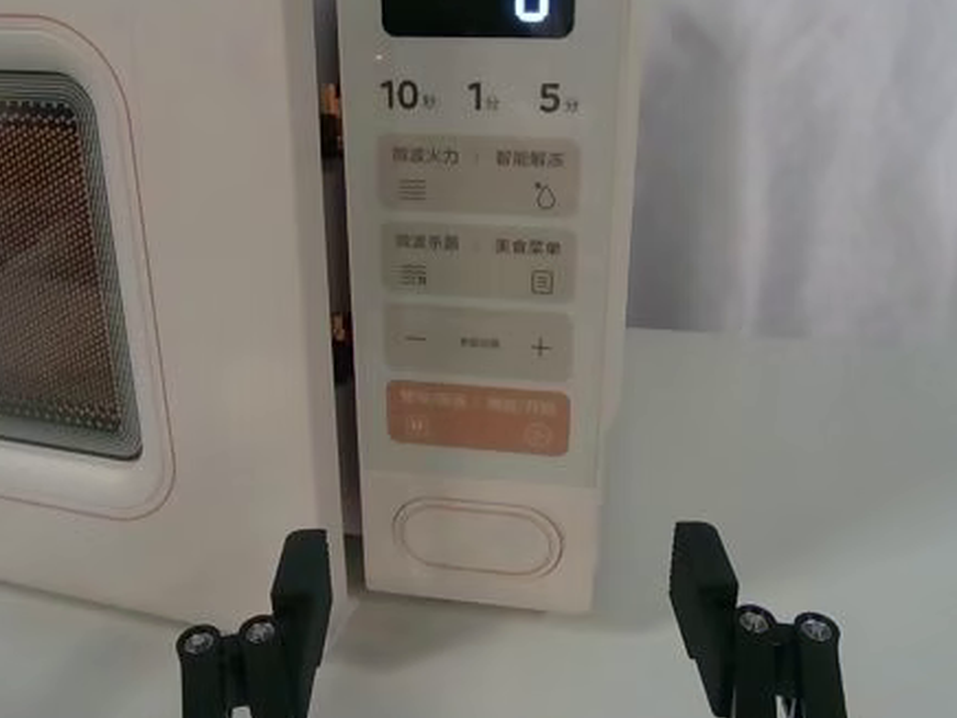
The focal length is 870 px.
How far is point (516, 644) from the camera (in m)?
0.303
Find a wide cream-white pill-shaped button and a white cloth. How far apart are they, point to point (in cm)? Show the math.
Wide cream-white pill-shaped button: pixel (448, 534), depth ≈ 29.3 cm
White cloth: pixel (903, 104), depth ≈ 56.1 cm
Gap in the image plane ≈ 35.3 cm
Depth gap = 56.1 − 29.3 = 26.8 cm
Total distance = √(gap in the image plane² + depth gap²) = √(35.3² + 26.8²) = 44.3 cm
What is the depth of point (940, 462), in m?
0.410
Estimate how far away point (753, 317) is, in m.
0.624
